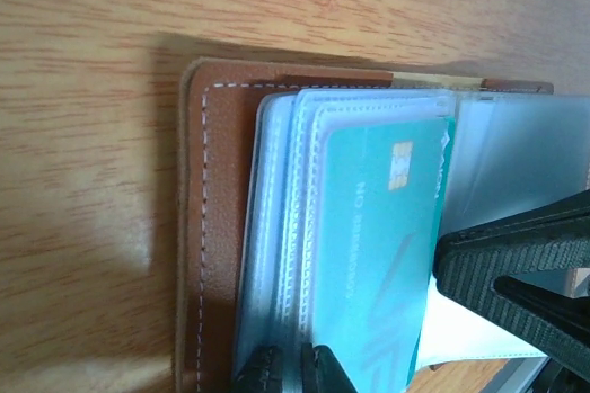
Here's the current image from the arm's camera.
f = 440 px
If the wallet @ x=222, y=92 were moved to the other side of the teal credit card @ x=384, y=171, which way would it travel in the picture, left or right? right
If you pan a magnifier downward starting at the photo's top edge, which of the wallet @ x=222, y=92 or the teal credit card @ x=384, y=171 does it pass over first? the wallet
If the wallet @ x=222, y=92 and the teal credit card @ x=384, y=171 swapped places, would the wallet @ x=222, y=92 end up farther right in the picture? yes
